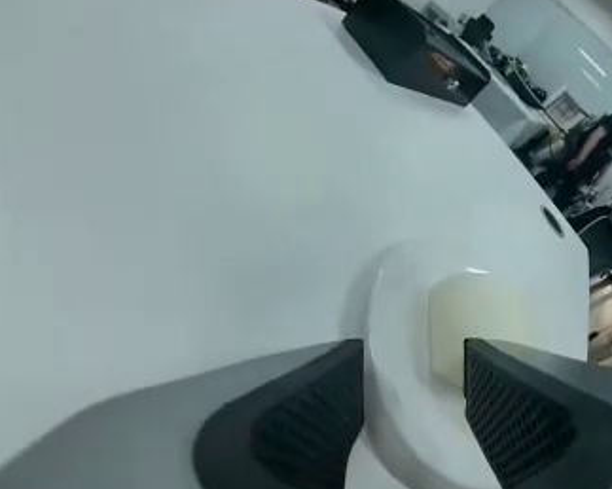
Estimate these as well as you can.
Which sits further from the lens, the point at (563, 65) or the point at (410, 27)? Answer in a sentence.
Of the point at (410, 27) and the point at (563, 65), the more distant from the viewpoint is the point at (563, 65).

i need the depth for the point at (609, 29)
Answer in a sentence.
The camera is separated from the point at (609, 29) by 175.6 cm.

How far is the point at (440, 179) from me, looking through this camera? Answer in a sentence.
The range from the camera to the point at (440, 179) is 23.9 cm.

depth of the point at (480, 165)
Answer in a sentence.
The point at (480, 165) sits 31.0 cm from the camera.

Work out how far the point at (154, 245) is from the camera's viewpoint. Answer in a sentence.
The point at (154, 245) appears at a camera distance of 11.6 cm.

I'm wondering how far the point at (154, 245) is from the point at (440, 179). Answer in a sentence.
In the real scene, the point at (440, 179) and the point at (154, 245) are separated by 22.7 cm, point to point.

